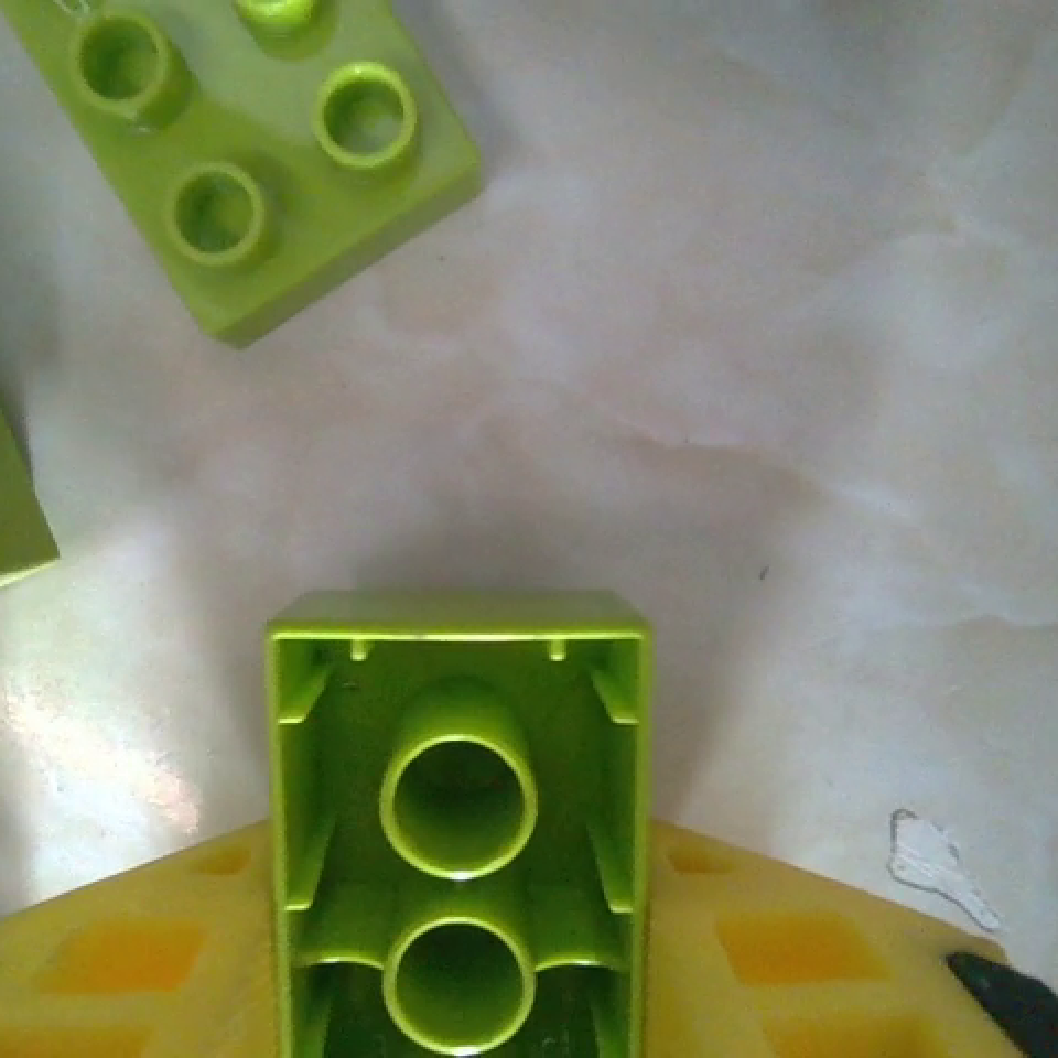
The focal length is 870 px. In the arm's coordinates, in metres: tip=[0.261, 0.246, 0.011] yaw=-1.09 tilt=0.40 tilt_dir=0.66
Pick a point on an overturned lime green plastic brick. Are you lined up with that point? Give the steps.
Overturned lime green plastic brick: at (457, 818)
Going straight down, the gripper lands at: (451, 865)
Error right in the picture ≈ 0.002 m
Error up in the picture ≈ 0.012 m
Picture right, in the arm's axes = (cos(yaw), sin(yaw)) = (cos(-1.09), sin(-1.09)) = (0.462, -0.887)
Picture up, in the arm's axes = (-sin(yaw), cos(yaw)) = (0.887, 0.462)
Move = error right × picture right + error up × picture up = 0.002 × (0.462, -0.887) + 0.012 × (0.887, 0.462) = (0.012, 0.004) m
Goal = tip + move = (0.261, 0.246) + (0.012, 0.004) = (0.273, 0.250) m
Length of the move = √(0.012² + 0.004²) = 0.013 m
Lined up (within 0.02 m)? 0.013 < 0.02, so yes
